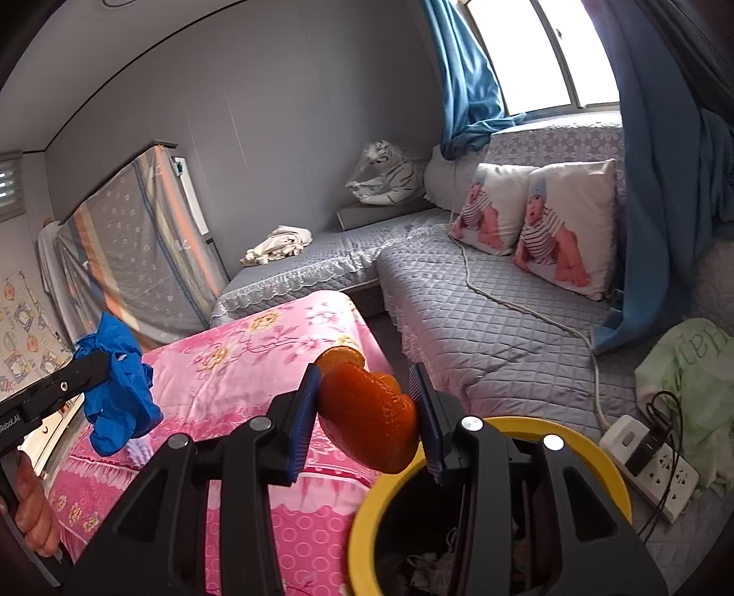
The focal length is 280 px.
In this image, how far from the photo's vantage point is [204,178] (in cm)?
195.1

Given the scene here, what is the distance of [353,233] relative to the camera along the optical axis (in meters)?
1.862

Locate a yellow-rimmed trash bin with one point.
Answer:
(592, 447)

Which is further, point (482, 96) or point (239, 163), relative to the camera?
point (239, 163)

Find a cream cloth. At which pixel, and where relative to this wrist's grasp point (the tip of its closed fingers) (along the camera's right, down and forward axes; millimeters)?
[278,243], offset (-598, -402, 1684)

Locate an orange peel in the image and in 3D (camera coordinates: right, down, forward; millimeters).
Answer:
[367, 417], at (0, 39, 87)

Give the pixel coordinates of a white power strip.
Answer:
[652,468]

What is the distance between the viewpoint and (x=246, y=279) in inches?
62.33

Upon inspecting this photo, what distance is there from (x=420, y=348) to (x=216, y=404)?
52.3cm

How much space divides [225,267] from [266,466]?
2538 millimetres

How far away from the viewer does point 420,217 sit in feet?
5.785

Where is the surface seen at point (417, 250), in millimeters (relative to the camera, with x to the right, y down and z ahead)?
(214, -202, 1181)

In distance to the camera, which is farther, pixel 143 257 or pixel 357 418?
pixel 143 257

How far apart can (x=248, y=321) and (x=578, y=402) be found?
744mm

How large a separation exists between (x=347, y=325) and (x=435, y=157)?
1.764 m

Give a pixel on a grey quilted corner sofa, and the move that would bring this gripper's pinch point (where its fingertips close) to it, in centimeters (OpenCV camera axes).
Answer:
[482,330], offset (25.7, 3.7, 46.2)

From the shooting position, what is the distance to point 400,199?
2001 millimetres

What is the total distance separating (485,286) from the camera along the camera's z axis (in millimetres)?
775

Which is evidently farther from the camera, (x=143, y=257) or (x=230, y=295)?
(x=143, y=257)

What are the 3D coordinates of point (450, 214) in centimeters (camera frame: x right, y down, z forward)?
(54.2, -54.4, 172.7)

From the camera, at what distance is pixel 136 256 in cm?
161.5

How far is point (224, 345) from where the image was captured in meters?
0.593

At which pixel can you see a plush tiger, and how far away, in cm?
(390,177), 196.9 cm
